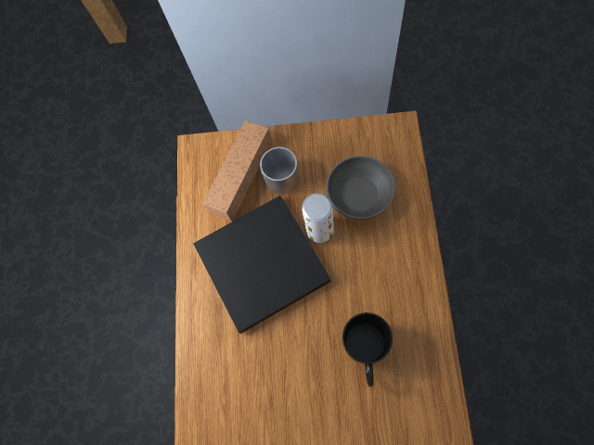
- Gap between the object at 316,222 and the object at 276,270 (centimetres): 0.7
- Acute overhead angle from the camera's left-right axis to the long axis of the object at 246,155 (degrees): 67
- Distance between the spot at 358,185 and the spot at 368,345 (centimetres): 31.2
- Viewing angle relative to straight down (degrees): 19
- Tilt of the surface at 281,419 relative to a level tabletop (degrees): 0
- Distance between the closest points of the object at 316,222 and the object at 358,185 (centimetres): 1.6
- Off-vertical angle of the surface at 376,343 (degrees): 90
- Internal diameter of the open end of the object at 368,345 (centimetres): 7.6
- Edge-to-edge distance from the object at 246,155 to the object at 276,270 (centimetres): 0.8
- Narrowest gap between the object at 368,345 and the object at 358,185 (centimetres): 18.5
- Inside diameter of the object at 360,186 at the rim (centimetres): 12.5
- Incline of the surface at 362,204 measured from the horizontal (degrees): 0
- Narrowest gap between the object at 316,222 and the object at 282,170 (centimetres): 7.5
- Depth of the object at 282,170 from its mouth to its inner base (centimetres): 6.6
